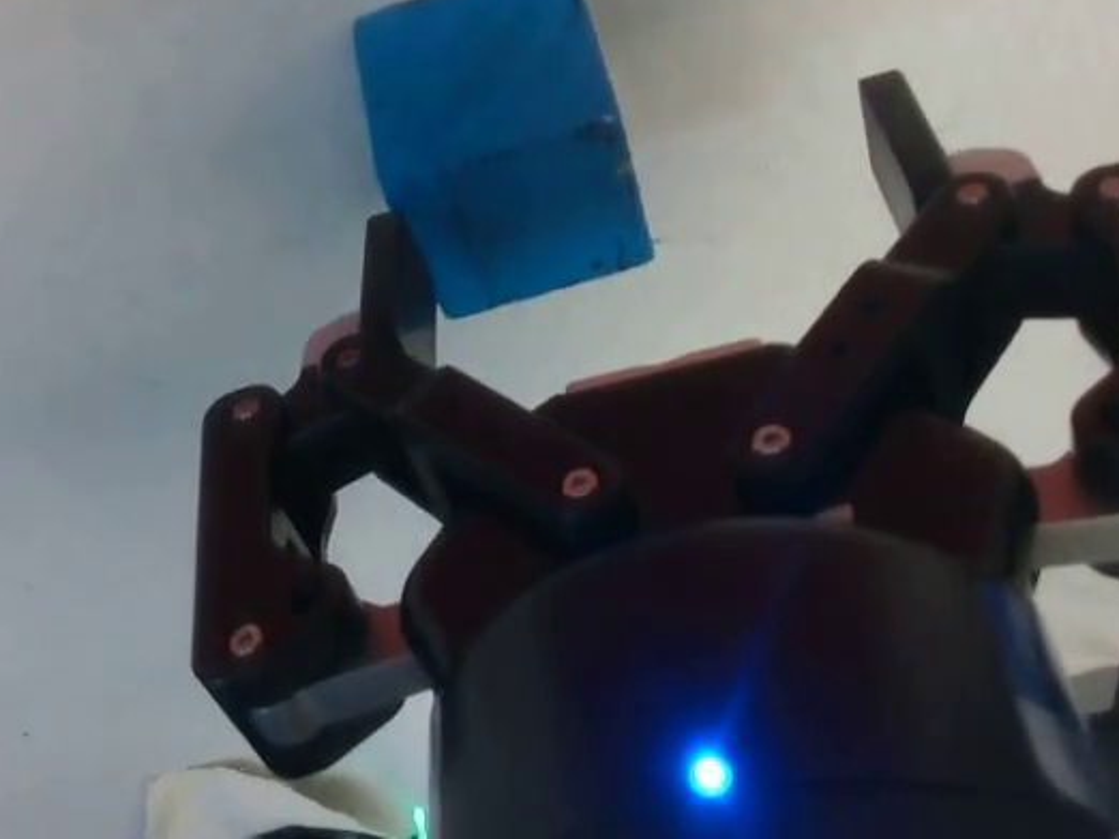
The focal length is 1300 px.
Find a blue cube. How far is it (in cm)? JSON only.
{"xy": [491, 104], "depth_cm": 25.3}
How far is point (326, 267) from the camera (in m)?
0.34
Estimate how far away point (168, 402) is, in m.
0.39
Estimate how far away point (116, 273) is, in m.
0.34
